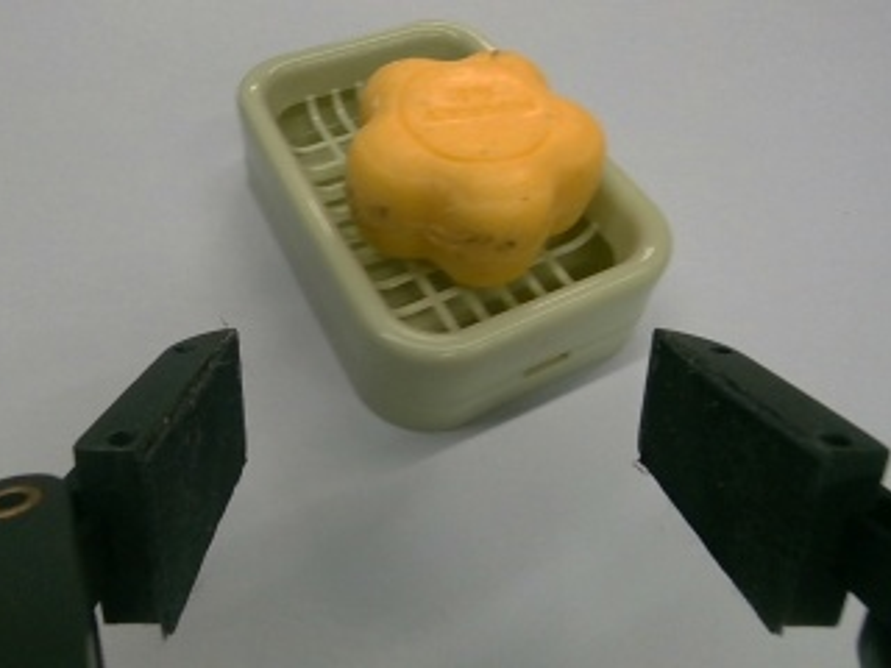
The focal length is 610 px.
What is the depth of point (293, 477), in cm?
14.6
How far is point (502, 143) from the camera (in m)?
0.137
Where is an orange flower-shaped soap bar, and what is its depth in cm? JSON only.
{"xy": [474, 165], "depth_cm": 13.3}
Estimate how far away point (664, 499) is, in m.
0.145
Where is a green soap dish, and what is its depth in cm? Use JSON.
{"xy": [446, 346], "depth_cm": 13.1}
